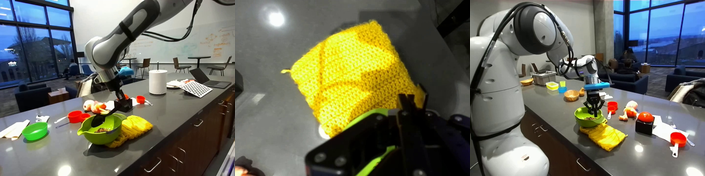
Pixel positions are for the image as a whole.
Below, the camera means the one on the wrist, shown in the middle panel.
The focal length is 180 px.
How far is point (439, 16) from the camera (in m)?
1.208
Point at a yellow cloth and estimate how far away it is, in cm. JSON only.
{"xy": [350, 71], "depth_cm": 29.5}
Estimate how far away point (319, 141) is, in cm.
30.7
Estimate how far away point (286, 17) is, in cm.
31.9
